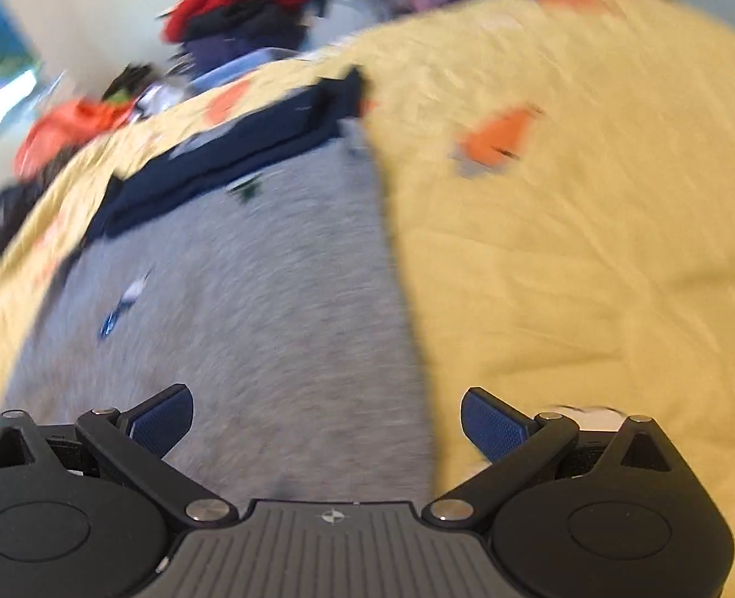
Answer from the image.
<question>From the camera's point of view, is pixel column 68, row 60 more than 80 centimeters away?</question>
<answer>yes</answer>
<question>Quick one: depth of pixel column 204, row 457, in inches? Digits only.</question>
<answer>7.3</answer>
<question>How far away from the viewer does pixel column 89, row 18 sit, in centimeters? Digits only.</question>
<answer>191.8</answer>
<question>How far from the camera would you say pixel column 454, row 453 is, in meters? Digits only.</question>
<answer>0.152</answer>
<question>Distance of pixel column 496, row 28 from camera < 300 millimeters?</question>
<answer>no</answer>
